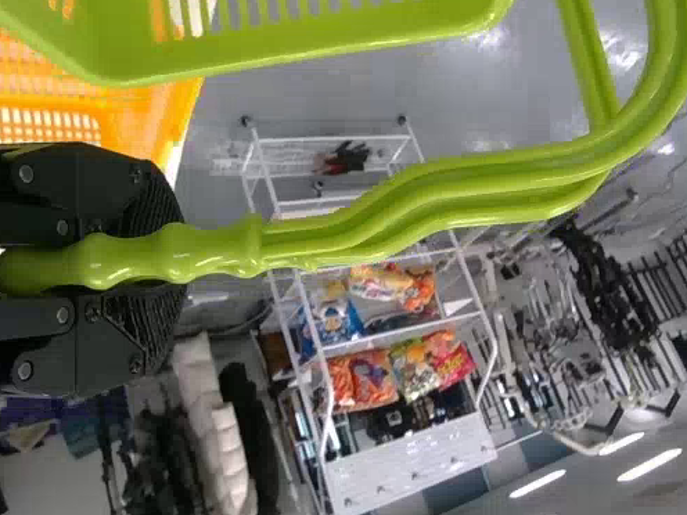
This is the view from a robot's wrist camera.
Q1. What's the z-distance of point [563, 105] from the camera?
A1. Roughly 275 cm.

Q2. What's the depth of point [240, 312] in this frame?
A2. Roughly 407 cm.

Q3. Is point [141, 510] less than 430 cm away from where the picture was taken? Write 1 for yes and 0 for no.
A3. 1

Q4. From the camera's point of view, is point [646, 212] or point [468, 83] farther away?
A4. Point [646, 212].

